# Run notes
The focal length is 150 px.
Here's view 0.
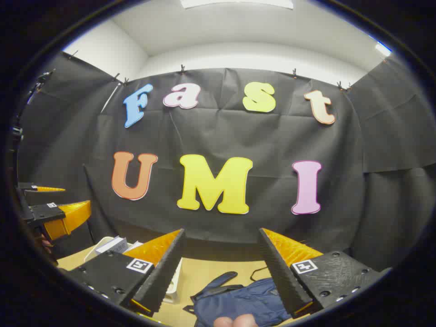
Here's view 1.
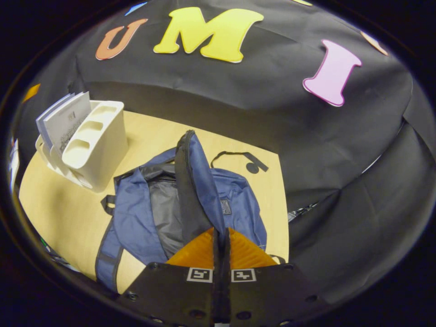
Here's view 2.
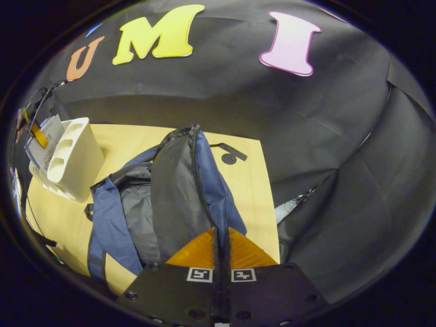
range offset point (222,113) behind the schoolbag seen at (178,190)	36.6 cm
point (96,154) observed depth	39.4 cm
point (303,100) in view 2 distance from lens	41.7 cm
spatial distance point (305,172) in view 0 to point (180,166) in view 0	61.8 cm
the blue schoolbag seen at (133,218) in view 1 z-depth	29.9 cm
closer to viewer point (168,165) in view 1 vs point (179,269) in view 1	point (179,269) in view 1
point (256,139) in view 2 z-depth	64.2 cm
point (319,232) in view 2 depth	59.8 cm
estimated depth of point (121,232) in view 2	27.2 cm
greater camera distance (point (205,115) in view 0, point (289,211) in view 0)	point (205,115) in view 0
